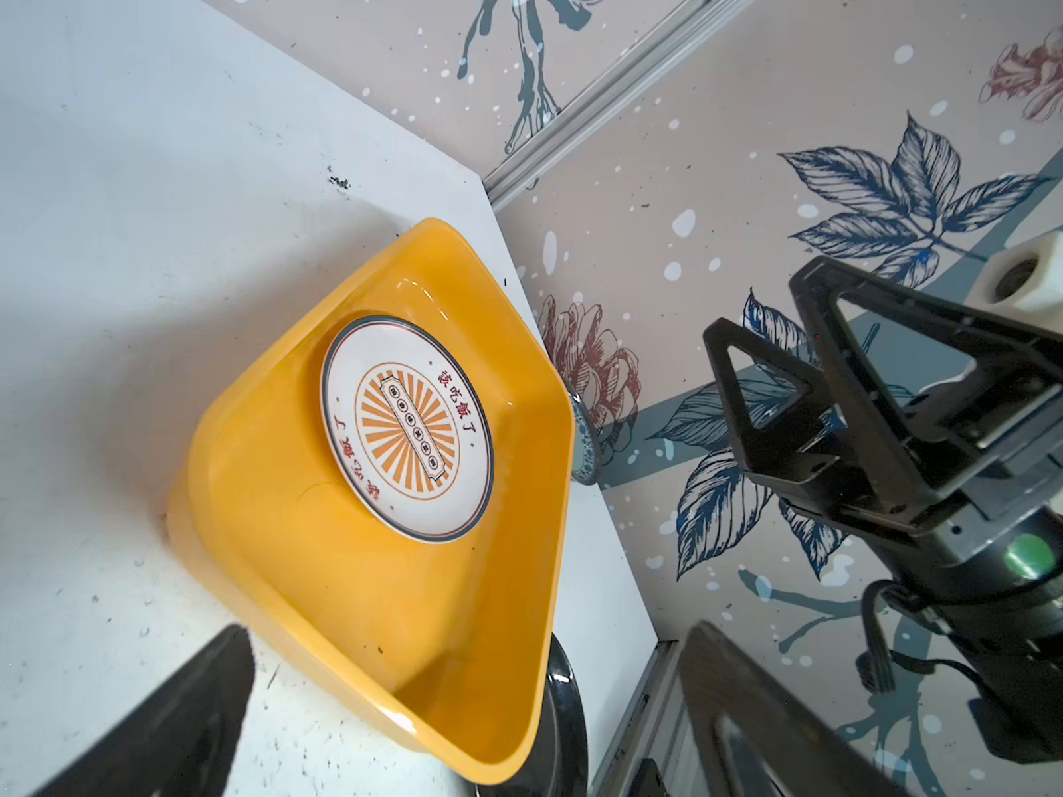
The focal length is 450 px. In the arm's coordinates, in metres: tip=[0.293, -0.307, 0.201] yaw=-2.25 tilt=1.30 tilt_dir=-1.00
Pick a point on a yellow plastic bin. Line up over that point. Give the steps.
Yellow plastic bin: at (408, 623)
Spot straight below the gripper: (136, 713)
Gap right in the image ≈ 0.146 m
Gap up in the image ≈ 0.058 m
Image right, in the arm's axes = (cos(yaw), sin(yaw)) = (cos(-2.25), sin(-2.25)) = (-0.628, -0.778)
Image up, in the arm's axes = (-sin(yaw), cos(yaw)) = (0.778, -0.628)
Move = gap right × image right + gap up × image up = 0.146 × (-0.628, -0.778) + 0.058 × (0.778, -0.628) = (-0.047, -0.150) m
Goal = tip + move = (0.293, -0.307) + (-0.047, -0.150) = (0.246, -0.457) m
Distance to move = √((-0.047)² + (-0.150)²) = 0.157 m
Already lined up (within 0.02 m)? 0.157 ≥ 0.02, so no
